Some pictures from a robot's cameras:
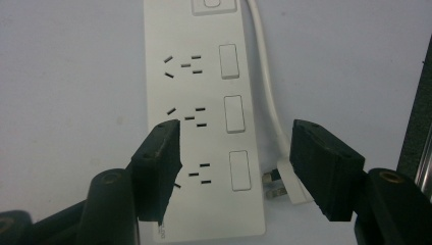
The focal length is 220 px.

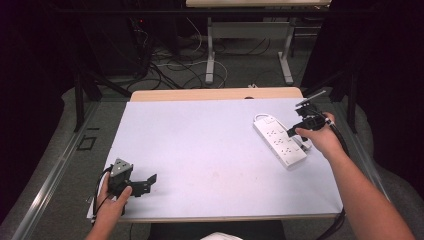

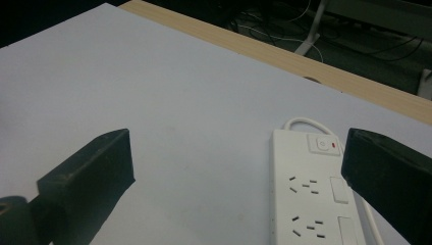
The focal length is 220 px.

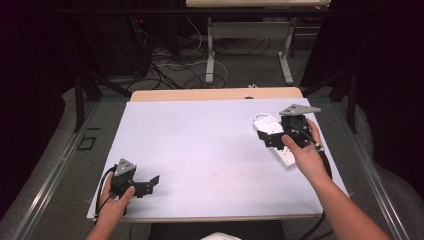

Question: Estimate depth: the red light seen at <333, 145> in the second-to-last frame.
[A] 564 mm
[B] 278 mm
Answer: [B]

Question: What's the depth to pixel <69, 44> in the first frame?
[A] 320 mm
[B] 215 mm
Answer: [B]

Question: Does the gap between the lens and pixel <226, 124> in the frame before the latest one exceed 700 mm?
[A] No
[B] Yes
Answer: [A]

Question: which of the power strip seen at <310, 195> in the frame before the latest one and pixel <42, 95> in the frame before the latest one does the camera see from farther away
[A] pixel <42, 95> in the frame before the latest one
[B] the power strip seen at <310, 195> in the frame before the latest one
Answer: [A]

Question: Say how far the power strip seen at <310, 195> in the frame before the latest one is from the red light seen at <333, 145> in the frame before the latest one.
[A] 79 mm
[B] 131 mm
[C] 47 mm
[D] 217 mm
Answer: [A]

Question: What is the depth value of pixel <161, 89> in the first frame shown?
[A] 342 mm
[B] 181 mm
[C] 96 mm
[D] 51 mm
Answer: [B]

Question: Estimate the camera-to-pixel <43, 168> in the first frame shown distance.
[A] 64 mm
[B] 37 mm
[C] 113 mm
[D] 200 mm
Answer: [D]

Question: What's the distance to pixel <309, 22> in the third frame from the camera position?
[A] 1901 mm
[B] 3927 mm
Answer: [A]

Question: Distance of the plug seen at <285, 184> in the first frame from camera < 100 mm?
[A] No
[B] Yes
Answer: [A]

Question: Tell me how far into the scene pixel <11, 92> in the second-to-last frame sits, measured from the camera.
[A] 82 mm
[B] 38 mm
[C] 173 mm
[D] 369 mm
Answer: [D]

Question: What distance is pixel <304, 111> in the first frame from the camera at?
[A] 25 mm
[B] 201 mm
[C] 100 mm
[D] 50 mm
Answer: [B]

